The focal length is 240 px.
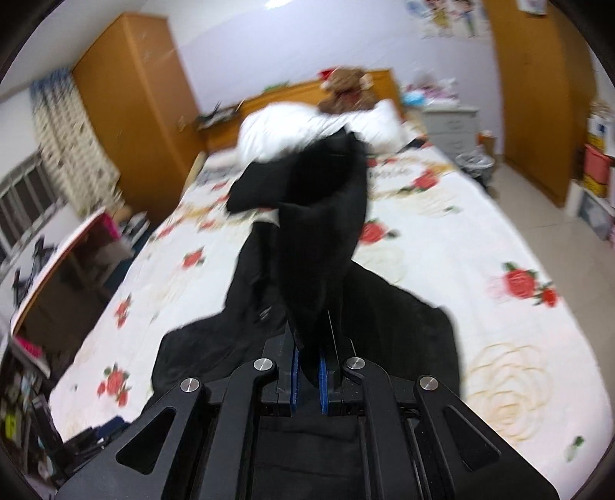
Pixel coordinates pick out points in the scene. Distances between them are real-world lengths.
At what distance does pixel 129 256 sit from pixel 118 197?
0.828 metres

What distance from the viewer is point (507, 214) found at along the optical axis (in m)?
1.017

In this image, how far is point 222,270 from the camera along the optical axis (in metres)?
0.652

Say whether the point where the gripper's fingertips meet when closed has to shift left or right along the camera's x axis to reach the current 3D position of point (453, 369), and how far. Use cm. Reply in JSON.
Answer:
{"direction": "right", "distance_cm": 21.3}

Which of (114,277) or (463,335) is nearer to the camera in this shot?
(463,335)

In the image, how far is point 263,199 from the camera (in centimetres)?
85.7

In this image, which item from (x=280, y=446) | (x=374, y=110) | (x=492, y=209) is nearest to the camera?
(x=280, y=446)

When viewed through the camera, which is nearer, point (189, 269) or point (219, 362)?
point (219, 362)

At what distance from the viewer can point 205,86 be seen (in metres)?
1.356

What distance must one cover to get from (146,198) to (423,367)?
1878 millimetres

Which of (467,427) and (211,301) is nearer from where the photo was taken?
(467,427)

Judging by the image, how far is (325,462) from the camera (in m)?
0.205

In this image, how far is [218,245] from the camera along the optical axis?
2.524 ft

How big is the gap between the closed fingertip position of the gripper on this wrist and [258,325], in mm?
316

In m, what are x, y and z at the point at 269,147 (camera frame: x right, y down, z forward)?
(-0.173, -0.527, 1.029)

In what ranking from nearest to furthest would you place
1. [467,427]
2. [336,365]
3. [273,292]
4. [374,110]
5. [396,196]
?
[467,427], [336,365], [273,292], [396,196], [374,110]

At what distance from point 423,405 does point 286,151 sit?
1.098 meters

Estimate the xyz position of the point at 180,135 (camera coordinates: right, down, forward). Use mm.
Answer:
(-851, -836, 1290)

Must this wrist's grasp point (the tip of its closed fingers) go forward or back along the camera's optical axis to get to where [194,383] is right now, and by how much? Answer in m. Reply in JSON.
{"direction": "back", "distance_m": 0.067}

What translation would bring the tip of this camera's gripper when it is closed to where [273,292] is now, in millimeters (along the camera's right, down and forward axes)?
(-65, 30, 328)

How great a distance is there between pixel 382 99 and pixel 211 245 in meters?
1.373

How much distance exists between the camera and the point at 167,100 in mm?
1120

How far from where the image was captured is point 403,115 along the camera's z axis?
126.8cm

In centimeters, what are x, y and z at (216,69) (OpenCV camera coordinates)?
(-67.2, -142.3, 126.8)

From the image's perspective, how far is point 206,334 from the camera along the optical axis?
16.71 inches

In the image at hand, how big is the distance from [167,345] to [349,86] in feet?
4.891

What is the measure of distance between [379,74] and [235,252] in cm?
144.9
